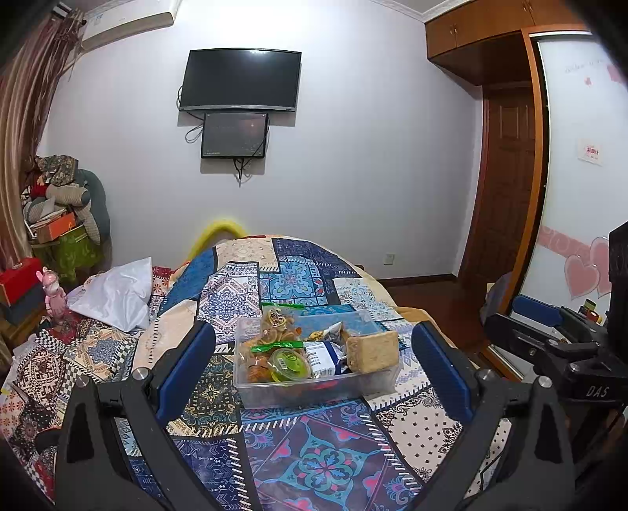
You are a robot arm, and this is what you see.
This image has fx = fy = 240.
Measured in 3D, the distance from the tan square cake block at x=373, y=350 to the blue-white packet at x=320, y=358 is 3.4 in.
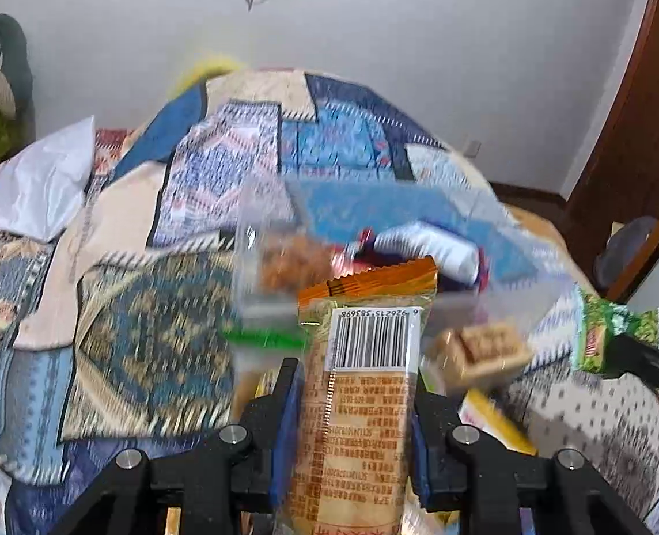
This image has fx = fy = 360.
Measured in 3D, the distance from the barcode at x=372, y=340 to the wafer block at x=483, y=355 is 6.2 in.
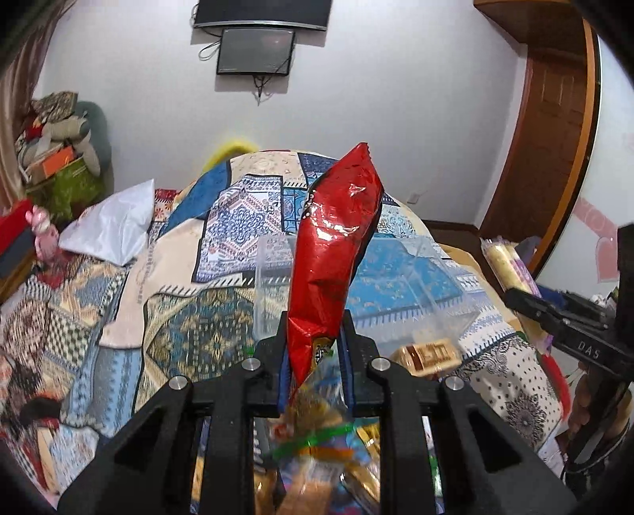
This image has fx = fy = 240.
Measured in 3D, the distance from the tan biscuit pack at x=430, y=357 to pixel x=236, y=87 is 57.2 in.
